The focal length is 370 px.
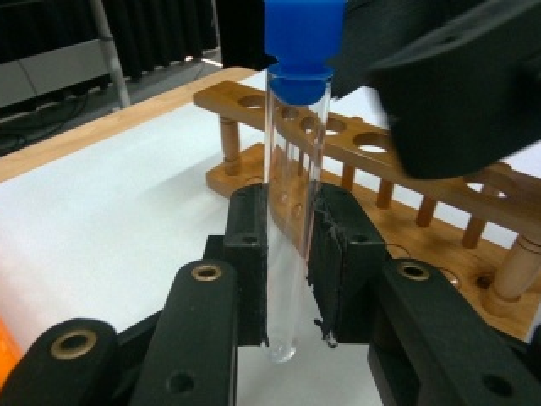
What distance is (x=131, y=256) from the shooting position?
0.258 meters

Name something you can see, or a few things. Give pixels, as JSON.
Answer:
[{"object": "clear test tube", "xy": [298, 193]}]

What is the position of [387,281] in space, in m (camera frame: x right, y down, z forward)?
(0.022, 0.015, 0.070)

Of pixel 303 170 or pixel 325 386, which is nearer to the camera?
pixel 303 170

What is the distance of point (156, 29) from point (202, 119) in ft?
6.696

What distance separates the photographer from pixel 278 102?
67 mm

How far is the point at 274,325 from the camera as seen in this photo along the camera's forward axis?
3.85 inches

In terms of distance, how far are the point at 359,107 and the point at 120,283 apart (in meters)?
0.320

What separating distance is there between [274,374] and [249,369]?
1.4cm

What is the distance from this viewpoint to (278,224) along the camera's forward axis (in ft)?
0.268

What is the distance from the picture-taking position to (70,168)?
0.349 metres

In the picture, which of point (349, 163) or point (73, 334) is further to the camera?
point (349, 163)

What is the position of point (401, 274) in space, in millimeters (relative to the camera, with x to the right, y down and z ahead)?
(25, 14, 72)

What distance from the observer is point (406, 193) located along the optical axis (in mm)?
304

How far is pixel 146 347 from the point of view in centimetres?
6.9

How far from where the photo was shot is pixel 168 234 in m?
0.275

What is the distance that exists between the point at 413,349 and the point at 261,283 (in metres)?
0.034

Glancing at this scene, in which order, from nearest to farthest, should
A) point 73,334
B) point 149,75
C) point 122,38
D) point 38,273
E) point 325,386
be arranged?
point 73,334 < point 325,386 < point 38,273 < point 122,38 < point 149,75
